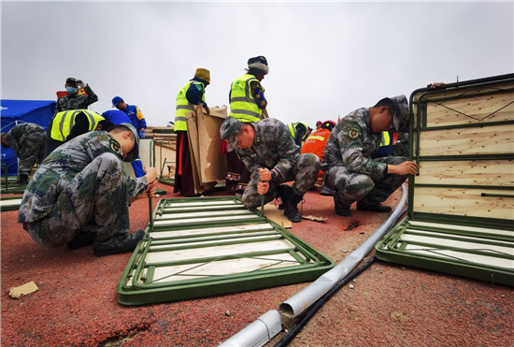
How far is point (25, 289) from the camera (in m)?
1.35
